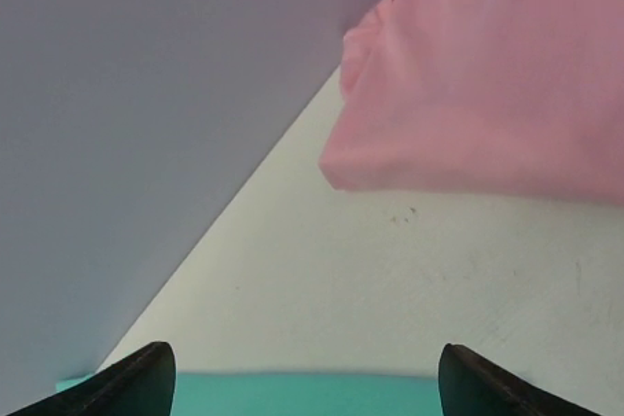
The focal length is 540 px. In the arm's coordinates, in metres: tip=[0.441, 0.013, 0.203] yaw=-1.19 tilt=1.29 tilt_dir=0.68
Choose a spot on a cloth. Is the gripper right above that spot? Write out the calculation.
Cloth: at (539, 72)
Spot straight below the gripper: (569, 395)
Offset right in the image ≈ 0.020 m (as if seen from straight overhead; perspective puts the point's pixel left of the landing spot)
Offset up in the image ≈ 0.173 m
Image right, in the arm's axes = (cos(yaw), sin(yaw)) = (cos(-1.19), sin(-1.19)) = (0.372, -0.928)
Image up, in the arm's axes = (-sin(yaw), cos(yaw)) = (0.928, 0.372)
Move = offset right * image right + offset up * image up = 0.020 * (0.372, -0.928) + 0.173 * (0.928, 0.372) = (0.168, 0.046) m
Target = tip + move = (0.441, 0.013) + (0.168, 0.046) = (0.609, 0.059) m
Distance to move = sqrt(0.168^2 + 0.046^2) = 0.174 m
Lined up (within 0.02 m)? 0.174 >= 0.02, so no
